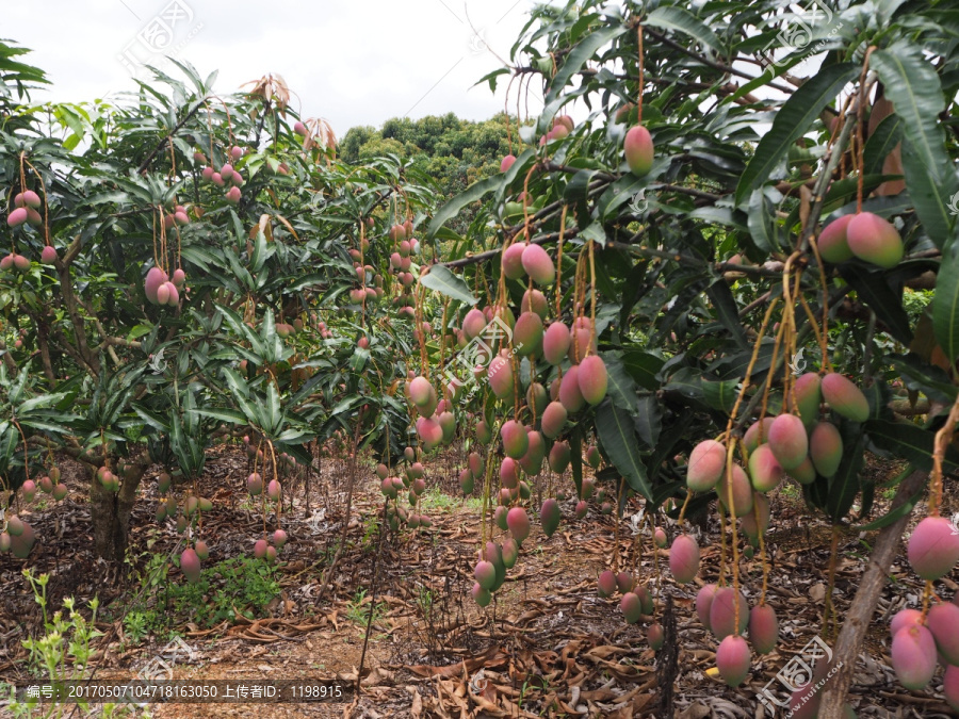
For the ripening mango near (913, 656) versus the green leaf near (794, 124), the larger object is the green leaf.
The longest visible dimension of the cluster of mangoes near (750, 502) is 50 centimeters.
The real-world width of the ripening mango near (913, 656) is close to 6 centimeters.
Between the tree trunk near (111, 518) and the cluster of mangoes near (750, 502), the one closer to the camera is the cluster of mangoes.
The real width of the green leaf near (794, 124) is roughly 5 centimeters.
